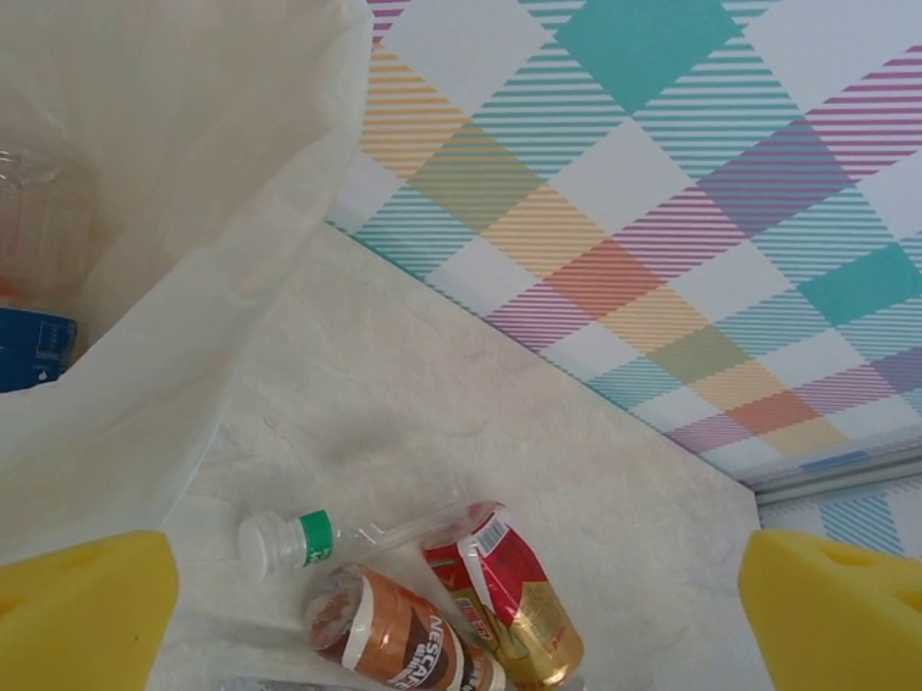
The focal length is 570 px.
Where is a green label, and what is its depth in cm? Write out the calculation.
Position in the image: (319, 529)
Opposite edges: (315, 513), (321, 559)
Size in pixels = sqrt((321 - 315)**2 + (559 - 513)**2) = 46 px
Physical size ~ 2.9 cm
Depth = focal length * physical size / size in pixels = 570 * 2.9 / 46 = 35.9 cm
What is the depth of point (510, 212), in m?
0.519
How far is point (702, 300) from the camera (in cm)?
58.2
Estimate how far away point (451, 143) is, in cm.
46.8
